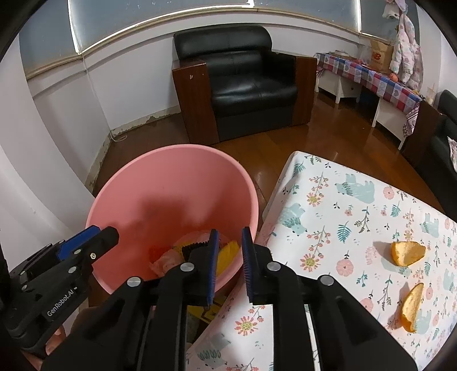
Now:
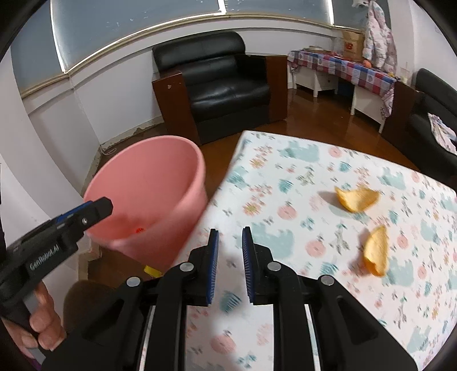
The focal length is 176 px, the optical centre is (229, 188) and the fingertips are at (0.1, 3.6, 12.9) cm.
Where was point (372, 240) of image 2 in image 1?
[410, 295]
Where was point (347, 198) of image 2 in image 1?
[399, 252]
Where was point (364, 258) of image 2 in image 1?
[401, 313]
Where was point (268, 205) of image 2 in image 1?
[327, 258]
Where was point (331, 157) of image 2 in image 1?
[384, 198]
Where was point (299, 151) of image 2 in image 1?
[356, 188]
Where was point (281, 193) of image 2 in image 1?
[340, 242]
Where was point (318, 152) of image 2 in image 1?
[374, 192]
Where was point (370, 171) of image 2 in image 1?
[415, 217]
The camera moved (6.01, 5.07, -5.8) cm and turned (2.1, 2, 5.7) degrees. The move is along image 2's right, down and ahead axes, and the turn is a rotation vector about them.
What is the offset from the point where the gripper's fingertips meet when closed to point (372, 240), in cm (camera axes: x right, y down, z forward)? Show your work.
In image 1: (410, 295)
Lens distortion: too large to triangulate
Depth by eye ≈ 14.7 cm
Right of the camera ≈ 16.6 cm
Down from the camera ≈ 6.0 cm
Offset = (right, down, depth) − fingertips = (16.6, 6.0, 14.7) − (0.1, 3.6, 12.9) = (16.5, 2.4, 1.8) cm
Between the fingers? no
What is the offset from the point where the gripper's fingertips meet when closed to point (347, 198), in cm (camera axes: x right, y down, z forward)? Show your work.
In image 1: (399, 252)
Lens distortion: too large to triangulate
Depth by eye ≈ 18.9 cm
Right of the camera ≈ 15.2 cm
Down from the camera ≈ 1.3 cm
Offset = (right, down, depth) − fingertips = (15.2, 1.3, 18.9) − (0.1, 3.6, 12.9) = (15.1, -2.3, 6.0) cm
Between the fingers? no
